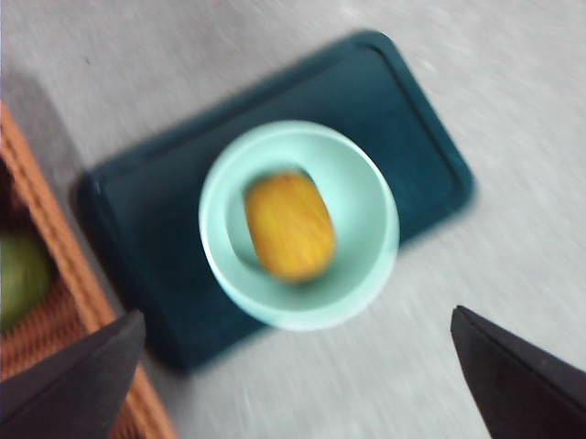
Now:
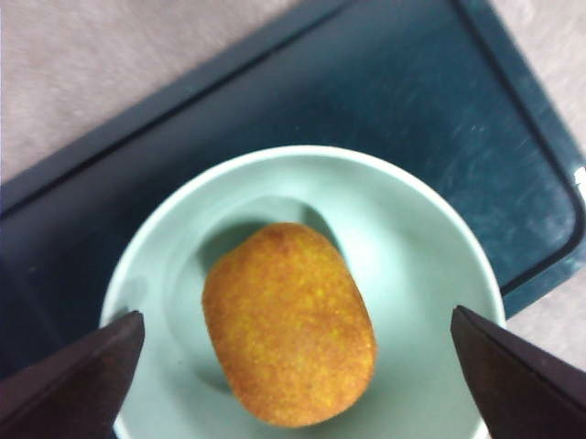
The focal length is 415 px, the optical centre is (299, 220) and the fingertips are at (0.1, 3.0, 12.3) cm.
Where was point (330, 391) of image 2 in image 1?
[310, 254]
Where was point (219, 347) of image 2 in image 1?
[254, 230]
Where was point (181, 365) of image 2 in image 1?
[232, 248]
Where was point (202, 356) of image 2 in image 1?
[243, 244]
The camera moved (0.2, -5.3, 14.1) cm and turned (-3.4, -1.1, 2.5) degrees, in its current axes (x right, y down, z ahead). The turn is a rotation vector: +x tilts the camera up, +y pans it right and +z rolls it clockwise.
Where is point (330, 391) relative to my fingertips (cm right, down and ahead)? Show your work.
Same point in image 1: (310, 254)
Lens distortion: small
Without the rotation = (310, 254) rotated by (3.4, 1.1, -2.5) degrees = (319, 229)
Shift in y = 229 − 391 = -162 px
Pixels from centre = 229 − 220 = 9 px
Depth = (focal length × move down − pixels from centre × move ahead) ÷ shift = (415 × (-5.3) − 9 × 14.1) ÷ (-162) = (-2199.5 − 126.9) ÷ (-162) = -2326.4 ÷ (-162) = 14.4 cm
Right of the camera = (x − centre x) × depth ÷ focal length = (330 − 299) × 14.4 ÷ 415 = 1.1 cm
Down from the camera = (y − centre y) × depth ÷ focal length = (391 − 220) × 14.4 ÷ 415 = 5.9 cm
Offset = (right, down, depth) − fingertips = (1.1, 5.9, 14.4) − (0.1, 3.0, 12.3) = (1.0, 2.9, 2.1) cm
If I closed now, would that point be between the fingertips? no
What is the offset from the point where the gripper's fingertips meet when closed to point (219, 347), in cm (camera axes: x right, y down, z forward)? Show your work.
Same point in image 1: (254, 230)
Lens distortion: small
Without the rotation = (254, 230) rotated by (3.4, 1.1, -2.5) degrees = (262, 207)
Shift in y = 207 − 347 = -140 px
Pixels from centre = 207 − 220 = -13 px
Depth = (focal length × move down − pixels from centre × move ahead) ÷ shift = (415 × (-5.3) − (-13) × 14.1) ÷ (-140) = (-2199.5 − (-183.3)) ÷ (-140) = -2016.2 ÷ (-140) = 14.4 cm
Right of the camera = (x − centre x) × depth ÷ focal length = (219 − 299) × 14.4 ÷ 415 = -2.8 cm
Down from the camera = (y − centre y) × depth ÷ focal length = (347 − 220) × 14.4 ÷ 415 = 4.4 cm
Offset = (right, down, depth) − fingertips = (-2.8, 4.4, 14.4) − (0.1, 3.0, 12.3) = (-2.9, 1.4, 2.1) cm
If I closed now, would that point be between the fingertips? no
